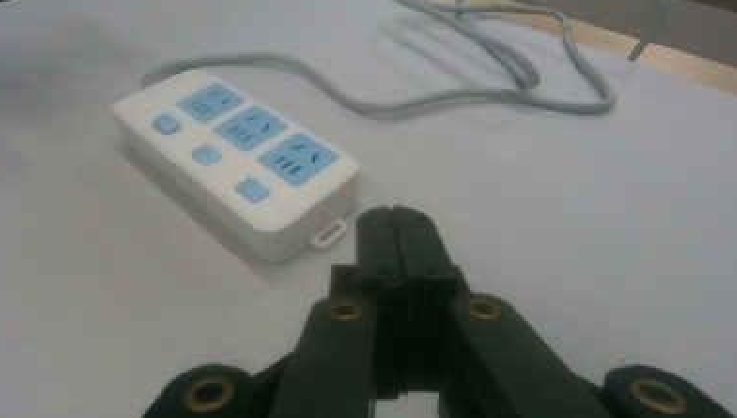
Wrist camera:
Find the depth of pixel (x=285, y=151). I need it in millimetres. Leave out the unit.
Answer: 241
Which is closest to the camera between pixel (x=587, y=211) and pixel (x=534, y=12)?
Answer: pixel (x=587, y=211)
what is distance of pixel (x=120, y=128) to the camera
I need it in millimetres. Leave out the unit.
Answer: 272
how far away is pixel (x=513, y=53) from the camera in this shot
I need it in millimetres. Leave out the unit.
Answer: 332
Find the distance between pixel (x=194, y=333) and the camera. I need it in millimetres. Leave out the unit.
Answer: 197
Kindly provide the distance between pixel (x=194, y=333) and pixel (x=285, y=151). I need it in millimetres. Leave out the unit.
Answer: 108
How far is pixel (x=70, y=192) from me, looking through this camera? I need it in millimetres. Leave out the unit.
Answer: 256
